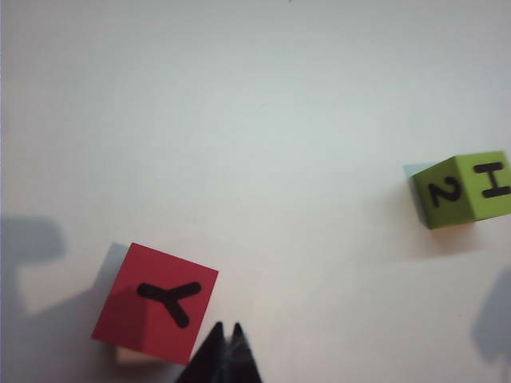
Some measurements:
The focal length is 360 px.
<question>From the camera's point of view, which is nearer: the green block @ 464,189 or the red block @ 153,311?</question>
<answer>the red block</answer>
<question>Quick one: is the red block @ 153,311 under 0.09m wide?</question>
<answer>yes</answer>
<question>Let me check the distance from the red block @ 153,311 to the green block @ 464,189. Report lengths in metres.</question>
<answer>0.232m</answer>
